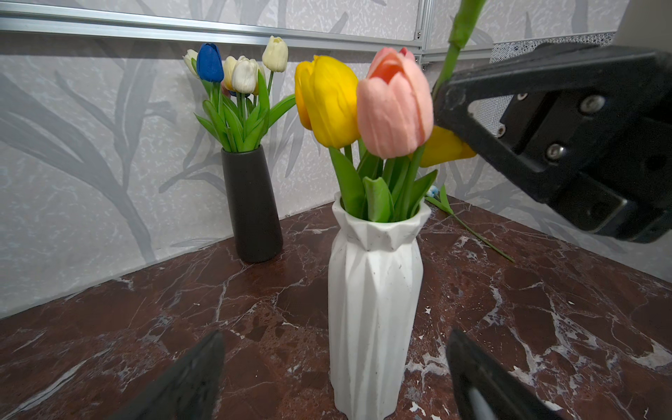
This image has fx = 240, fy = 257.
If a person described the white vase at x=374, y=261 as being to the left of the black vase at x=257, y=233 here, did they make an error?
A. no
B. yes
B
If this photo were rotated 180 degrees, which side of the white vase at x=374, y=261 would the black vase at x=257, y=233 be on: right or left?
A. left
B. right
B
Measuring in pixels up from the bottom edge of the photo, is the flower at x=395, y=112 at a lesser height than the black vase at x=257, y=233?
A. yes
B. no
B
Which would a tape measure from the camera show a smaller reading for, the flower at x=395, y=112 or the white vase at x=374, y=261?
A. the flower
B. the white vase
A
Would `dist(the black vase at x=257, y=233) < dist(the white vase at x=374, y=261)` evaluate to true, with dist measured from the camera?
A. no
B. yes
A
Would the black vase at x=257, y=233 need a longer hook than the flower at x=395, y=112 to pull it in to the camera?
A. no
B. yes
B
